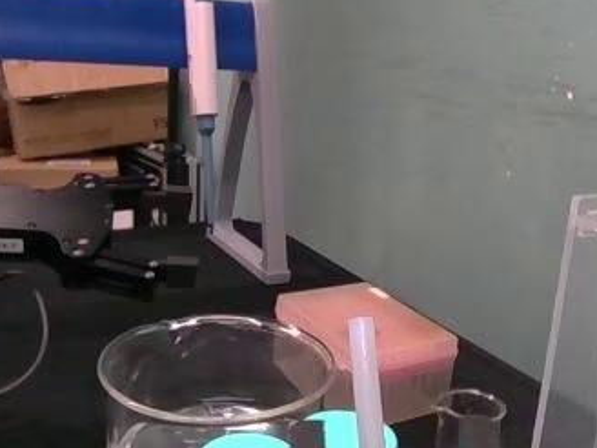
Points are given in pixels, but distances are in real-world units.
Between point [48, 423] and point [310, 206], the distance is 987 mm.
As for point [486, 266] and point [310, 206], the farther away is point [310, 206].
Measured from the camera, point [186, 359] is 333 mm away.
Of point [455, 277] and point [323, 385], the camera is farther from point [455, 277].
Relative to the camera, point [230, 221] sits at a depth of 839 mm.
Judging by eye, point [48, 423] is 462 mm from the camera.
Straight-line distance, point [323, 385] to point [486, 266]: 741 mm.
